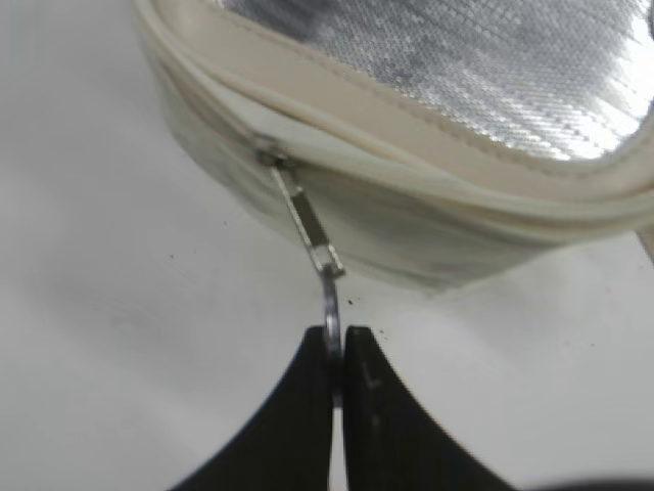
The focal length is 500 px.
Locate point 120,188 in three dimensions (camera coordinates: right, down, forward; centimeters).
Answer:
(-8.2, -1.7, 19.6)

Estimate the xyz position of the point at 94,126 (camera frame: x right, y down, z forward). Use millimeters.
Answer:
(-94, -42, 202)

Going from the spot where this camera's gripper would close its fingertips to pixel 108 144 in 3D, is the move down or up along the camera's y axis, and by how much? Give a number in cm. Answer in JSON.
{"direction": "up", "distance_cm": 6.7}

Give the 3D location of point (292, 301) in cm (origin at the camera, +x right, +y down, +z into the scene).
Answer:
(-1.4, 2.5, 18.3)

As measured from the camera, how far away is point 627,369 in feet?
0.54

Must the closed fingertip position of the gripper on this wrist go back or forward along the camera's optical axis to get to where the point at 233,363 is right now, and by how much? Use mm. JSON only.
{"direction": "forward", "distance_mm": 56}

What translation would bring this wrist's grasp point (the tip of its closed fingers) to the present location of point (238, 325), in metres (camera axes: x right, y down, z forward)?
(-0.035, 0.001, 0.060)

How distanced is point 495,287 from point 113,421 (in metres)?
0.14

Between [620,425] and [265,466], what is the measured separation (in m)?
0.14

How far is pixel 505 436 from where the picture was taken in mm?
164

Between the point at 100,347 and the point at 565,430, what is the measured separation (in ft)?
0.53

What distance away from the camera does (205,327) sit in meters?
0.18

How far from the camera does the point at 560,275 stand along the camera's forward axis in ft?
0.58

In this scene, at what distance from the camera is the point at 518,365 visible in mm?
168

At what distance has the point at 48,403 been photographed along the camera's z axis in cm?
17.7

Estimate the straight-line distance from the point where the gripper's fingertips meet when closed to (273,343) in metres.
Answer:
0.06

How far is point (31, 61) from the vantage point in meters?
0.21

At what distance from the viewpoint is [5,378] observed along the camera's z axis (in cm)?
18.0

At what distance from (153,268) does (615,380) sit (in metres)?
0.16

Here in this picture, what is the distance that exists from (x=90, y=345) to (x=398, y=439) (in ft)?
0.47

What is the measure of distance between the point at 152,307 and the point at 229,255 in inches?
1.29

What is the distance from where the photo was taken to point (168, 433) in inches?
6.77
